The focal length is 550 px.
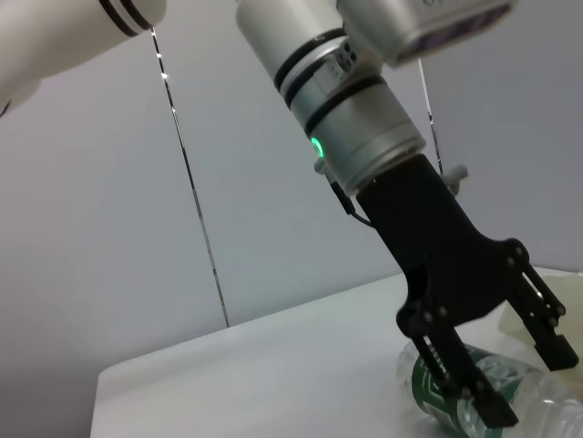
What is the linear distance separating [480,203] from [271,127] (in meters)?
0.343

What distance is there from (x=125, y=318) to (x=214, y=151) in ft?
0.910

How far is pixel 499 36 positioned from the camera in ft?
2.390

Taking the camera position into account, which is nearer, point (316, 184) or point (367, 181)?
point (367, 181)

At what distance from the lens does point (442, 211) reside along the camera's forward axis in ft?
1.050

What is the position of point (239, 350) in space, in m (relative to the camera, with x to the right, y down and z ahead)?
(-0.075, 0.168, 0.712)

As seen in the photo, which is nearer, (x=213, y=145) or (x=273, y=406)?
(x=273, y=406)

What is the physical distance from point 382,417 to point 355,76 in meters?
0.281

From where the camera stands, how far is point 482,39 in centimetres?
75.9

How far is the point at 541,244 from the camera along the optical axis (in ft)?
2.492

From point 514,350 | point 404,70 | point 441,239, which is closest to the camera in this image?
point 441,239

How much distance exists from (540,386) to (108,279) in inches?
24.54

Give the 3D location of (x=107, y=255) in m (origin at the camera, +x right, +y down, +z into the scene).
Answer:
(-0.272, 0.051, 0.796)

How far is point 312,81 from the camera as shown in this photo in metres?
0.338

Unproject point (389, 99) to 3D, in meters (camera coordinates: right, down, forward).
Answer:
(0.056, -0.073, 0.337)

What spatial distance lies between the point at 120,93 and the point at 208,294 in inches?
12.52

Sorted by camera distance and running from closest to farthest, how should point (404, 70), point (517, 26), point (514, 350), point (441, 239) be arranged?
point (441, 239) < point (514, 350) < point (517, 26) < point (404, 70)

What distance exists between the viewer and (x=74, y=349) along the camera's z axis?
0.791 m

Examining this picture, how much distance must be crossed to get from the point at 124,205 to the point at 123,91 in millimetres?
161

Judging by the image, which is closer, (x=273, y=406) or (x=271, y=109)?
(x=273, y=406)

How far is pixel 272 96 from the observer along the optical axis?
844 mm

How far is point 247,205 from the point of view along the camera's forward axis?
0.850 m

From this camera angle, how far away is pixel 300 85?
13.50 inches
